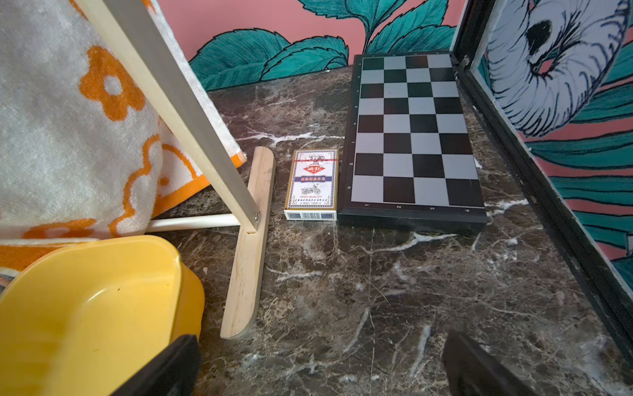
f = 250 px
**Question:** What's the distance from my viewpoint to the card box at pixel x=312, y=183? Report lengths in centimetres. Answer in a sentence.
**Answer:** In camera coordinates, the card box at pixel x=312, y=183 has a depth of 28.9 centimetres.

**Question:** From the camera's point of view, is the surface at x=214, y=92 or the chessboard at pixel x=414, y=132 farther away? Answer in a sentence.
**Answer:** Measured from the camera, the farther of the chessboard at pixel x=414, y=132 and the surface at x=214, y=92 is the surface at x=214, y=92.

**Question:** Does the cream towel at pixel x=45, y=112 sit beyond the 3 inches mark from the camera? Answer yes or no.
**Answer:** yes

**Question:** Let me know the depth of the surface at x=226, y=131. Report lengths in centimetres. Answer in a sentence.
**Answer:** From the viewpoint of this photo, the surface at x=226, y=131 is 29.1 centimetres away.

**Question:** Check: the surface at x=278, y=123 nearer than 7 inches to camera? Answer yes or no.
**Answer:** no

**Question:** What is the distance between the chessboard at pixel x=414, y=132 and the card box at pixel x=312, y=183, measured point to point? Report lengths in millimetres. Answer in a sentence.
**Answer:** The segment joining the chessboard at pixel x=414, y=132 and the card box at pixel x=312, y=183 has a length of 135 millimetres.

